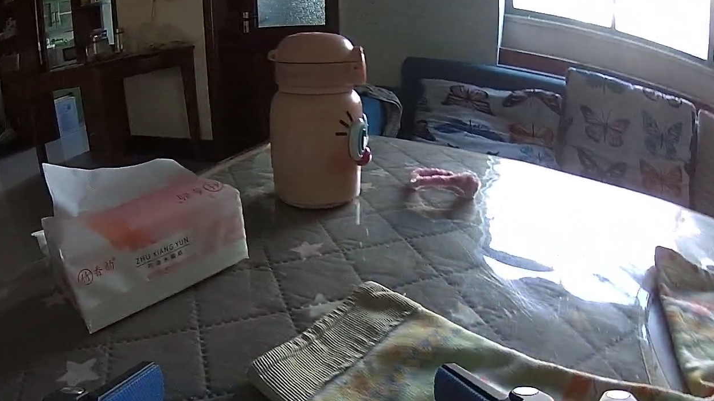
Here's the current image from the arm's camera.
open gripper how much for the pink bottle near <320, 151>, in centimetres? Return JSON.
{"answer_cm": 8.2}
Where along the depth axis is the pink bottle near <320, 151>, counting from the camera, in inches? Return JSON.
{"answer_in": 13.7}
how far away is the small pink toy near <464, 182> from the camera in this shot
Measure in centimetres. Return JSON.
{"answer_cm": 38.2}
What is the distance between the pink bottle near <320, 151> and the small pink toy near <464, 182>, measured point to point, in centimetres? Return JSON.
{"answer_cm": 14.5}
